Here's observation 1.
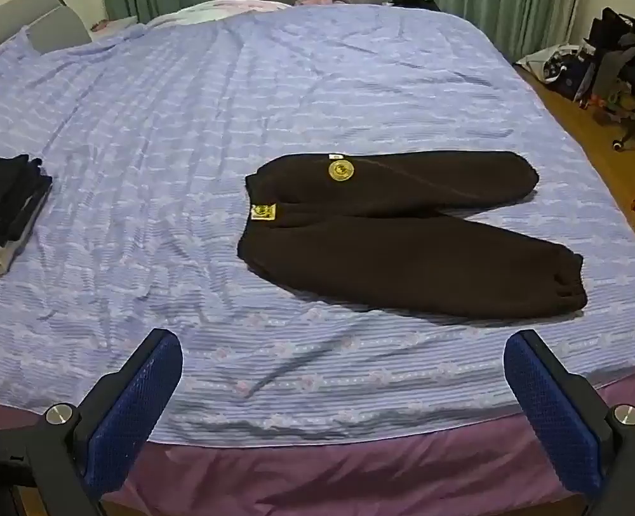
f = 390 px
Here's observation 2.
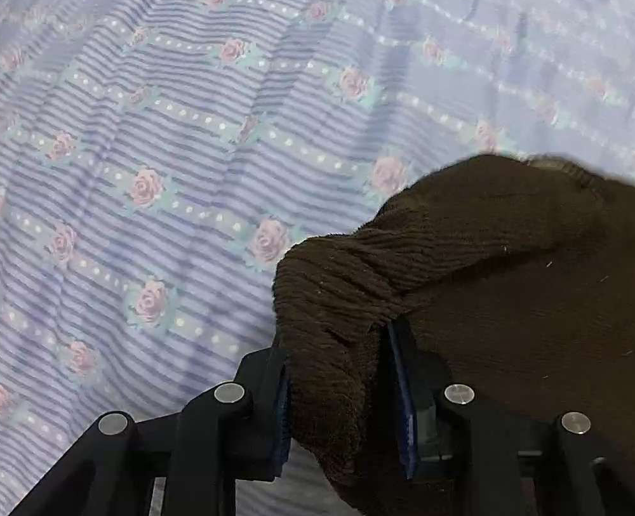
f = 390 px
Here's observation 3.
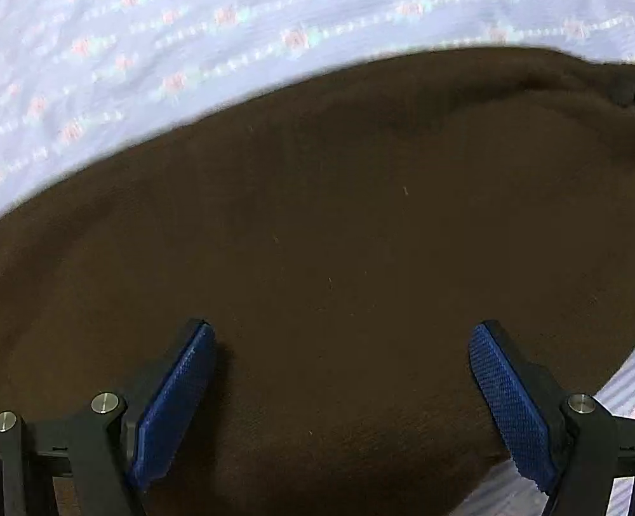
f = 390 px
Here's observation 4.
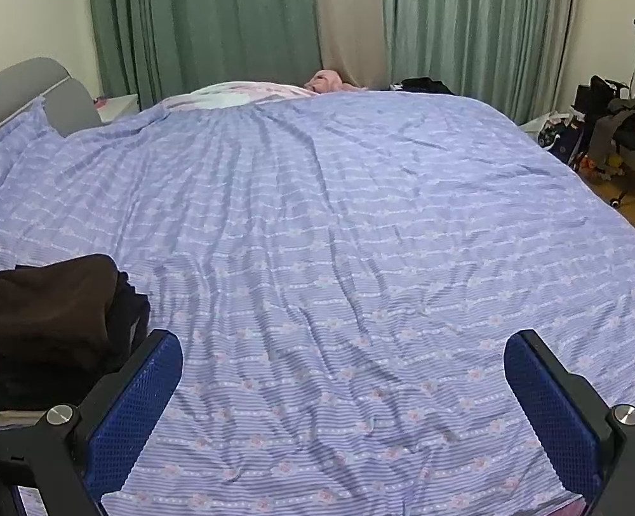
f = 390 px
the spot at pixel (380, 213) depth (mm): 861
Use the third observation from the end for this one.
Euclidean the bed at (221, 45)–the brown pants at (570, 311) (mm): 285
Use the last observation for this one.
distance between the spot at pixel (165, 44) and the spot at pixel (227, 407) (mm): 2087
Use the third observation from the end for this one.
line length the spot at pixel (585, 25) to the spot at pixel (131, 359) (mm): 484
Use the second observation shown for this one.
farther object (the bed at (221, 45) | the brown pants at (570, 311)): bed
